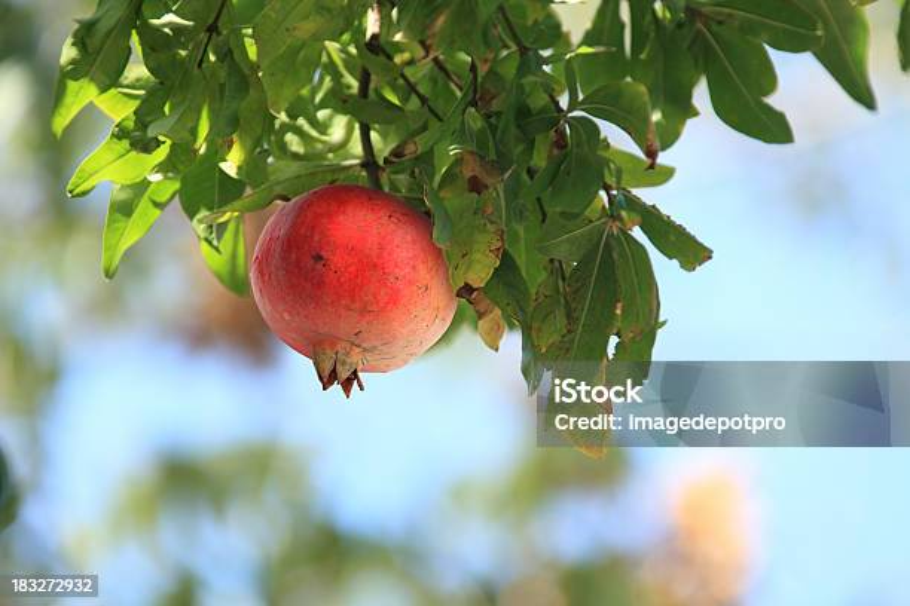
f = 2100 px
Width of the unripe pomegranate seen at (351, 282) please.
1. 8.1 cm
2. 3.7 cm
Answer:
1.
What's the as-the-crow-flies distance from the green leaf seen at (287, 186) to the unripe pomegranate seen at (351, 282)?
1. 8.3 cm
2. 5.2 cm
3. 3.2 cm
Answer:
1.
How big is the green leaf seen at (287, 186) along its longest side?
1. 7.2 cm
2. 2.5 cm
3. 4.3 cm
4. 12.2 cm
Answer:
1.
